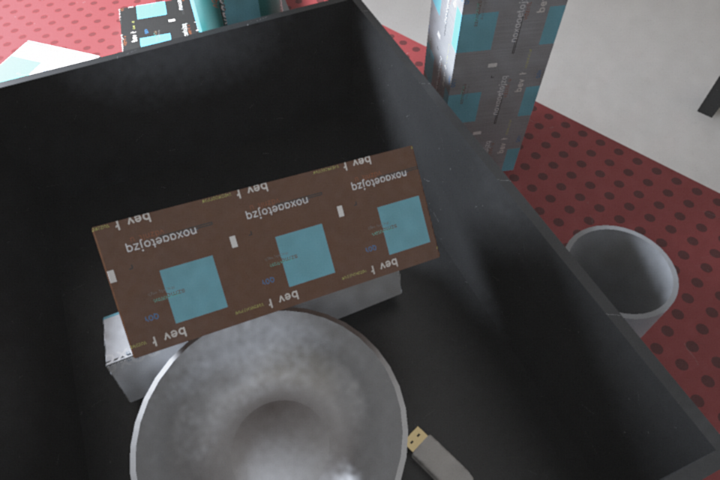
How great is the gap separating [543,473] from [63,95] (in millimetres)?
421

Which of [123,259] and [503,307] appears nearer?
[123,259]

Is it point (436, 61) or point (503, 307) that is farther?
point (436, 61)

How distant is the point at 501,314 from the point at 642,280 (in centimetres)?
9.3

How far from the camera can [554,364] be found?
0.34 metres

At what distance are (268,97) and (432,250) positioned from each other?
0.839 feet

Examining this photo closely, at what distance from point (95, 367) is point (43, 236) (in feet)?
0.39

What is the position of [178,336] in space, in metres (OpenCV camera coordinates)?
(-0.085, 0.045, 0.254)

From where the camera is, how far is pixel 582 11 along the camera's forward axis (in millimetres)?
2267

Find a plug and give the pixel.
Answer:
(435,457)

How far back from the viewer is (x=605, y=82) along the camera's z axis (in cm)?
199.6

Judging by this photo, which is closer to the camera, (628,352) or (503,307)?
(628,352)

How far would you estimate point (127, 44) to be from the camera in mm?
577

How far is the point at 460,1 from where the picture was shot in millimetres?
357

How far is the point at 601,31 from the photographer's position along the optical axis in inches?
85.93

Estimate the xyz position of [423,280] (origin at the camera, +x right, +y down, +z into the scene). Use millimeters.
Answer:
(49, 32, 420)

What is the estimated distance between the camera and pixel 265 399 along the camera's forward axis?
1.173ft

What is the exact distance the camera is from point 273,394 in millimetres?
360
